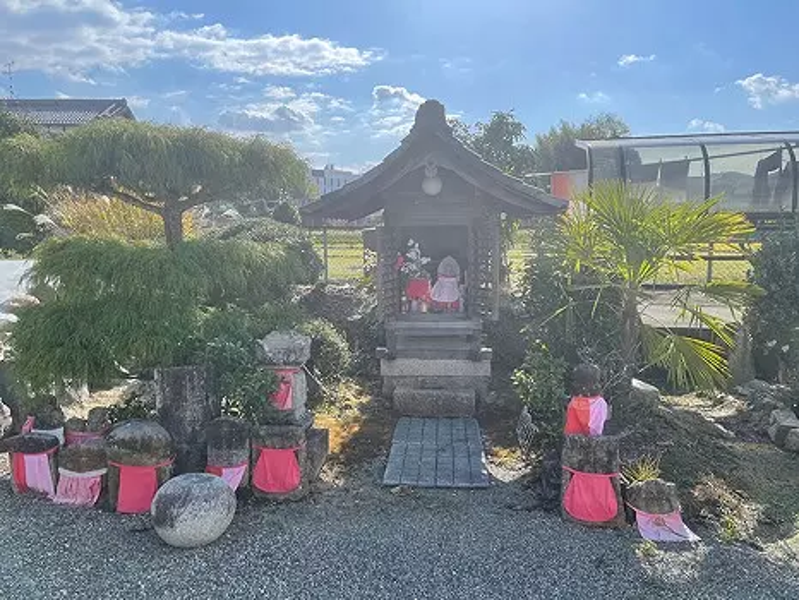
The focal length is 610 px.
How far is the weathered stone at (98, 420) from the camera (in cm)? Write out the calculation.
Edges: (100, 406), (100, 434)
Physical span ≈ 27.0 cm
Apparent span = 434 − 406 = 28 px
Depth = focal length × physical span / apparent span = 610 × 27.0 / 28 = 588.2 cm
